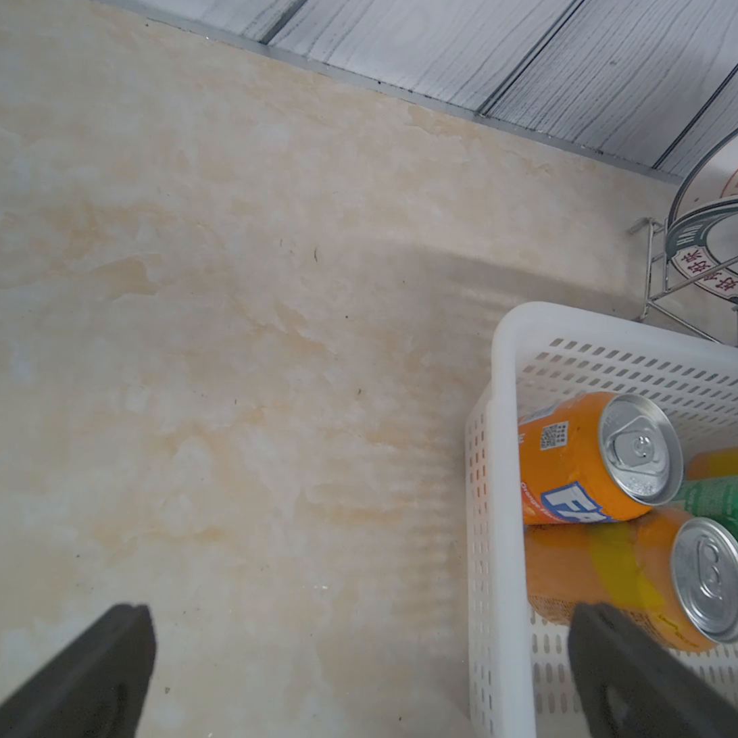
State the lateral offset of the orange can at pixel column 600, row 455 with respect to the gripper tips. In cm, please. Positive means right. -> 12.4
How far are the gripper fingertips from the white basket at pixel column 731, row 395 (cm)? -> 36.2
How far forward of the tool tip is the orange can at pixel column 600, row 455, along the tool axis (cm)? -> 11.3
